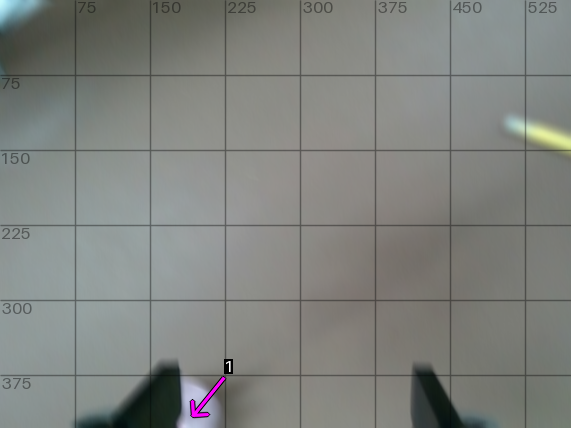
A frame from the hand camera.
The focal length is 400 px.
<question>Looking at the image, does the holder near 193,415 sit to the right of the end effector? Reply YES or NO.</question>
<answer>NO</answer>
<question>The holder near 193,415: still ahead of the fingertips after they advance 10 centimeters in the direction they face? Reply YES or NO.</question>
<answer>YES</answer>
